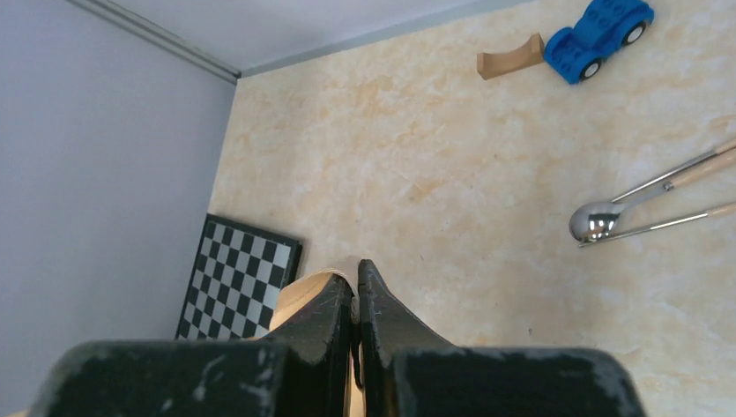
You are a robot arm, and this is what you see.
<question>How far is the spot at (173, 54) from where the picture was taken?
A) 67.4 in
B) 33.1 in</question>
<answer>B</answer>
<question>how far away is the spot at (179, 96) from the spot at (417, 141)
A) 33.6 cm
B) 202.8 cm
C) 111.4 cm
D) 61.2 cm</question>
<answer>D</answer>
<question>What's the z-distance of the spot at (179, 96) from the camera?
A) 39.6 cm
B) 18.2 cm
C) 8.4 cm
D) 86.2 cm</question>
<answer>D</answer>
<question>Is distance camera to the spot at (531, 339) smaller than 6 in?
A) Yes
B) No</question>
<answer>B</answer>
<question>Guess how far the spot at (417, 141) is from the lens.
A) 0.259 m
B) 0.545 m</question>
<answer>B</answer>
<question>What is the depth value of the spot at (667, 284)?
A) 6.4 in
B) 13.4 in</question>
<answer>B</answer>
